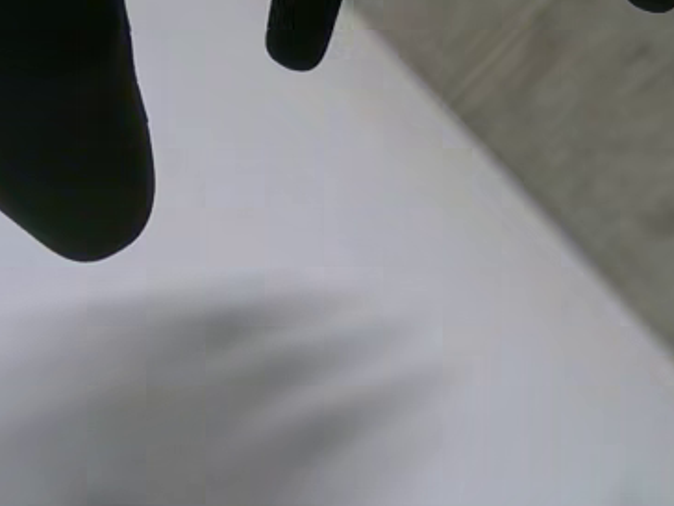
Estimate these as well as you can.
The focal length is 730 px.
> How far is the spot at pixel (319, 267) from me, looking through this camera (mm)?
328 mm
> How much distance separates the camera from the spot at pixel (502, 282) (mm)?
459 mm
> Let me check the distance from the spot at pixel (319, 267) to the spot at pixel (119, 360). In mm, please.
125 mm
